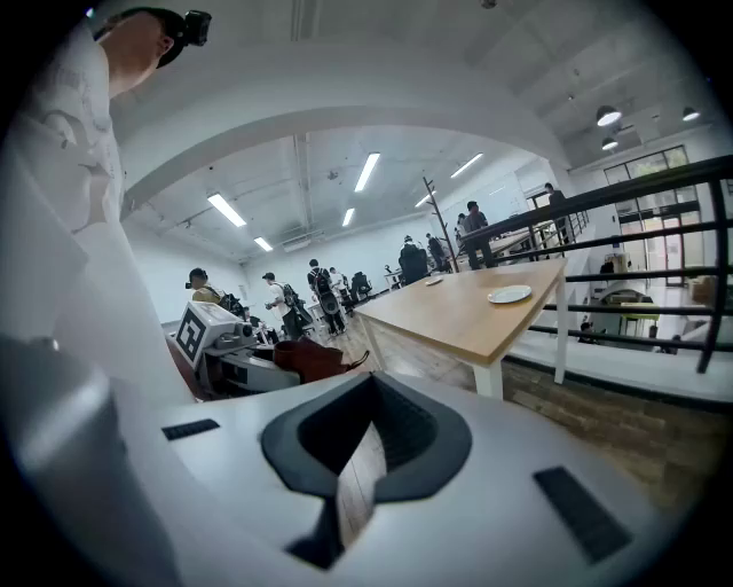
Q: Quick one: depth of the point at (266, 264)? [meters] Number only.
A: 4.95
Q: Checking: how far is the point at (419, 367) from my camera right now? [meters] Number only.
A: 1.53
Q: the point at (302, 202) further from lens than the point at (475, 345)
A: yes
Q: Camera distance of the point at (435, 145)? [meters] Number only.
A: 3.34
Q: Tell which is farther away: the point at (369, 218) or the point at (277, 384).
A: point at (369, 218)
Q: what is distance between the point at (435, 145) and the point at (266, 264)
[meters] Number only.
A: 5.79
